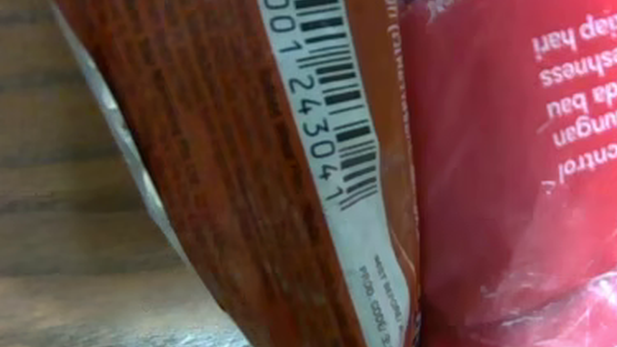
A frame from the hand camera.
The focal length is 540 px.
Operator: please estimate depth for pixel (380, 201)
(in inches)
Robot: 3
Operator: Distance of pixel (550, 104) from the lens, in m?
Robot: 0.07
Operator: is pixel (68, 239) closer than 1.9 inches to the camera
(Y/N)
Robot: N
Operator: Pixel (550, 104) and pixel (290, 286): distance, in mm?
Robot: 42
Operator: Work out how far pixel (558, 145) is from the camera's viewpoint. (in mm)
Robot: 69
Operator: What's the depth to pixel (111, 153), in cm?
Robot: 12
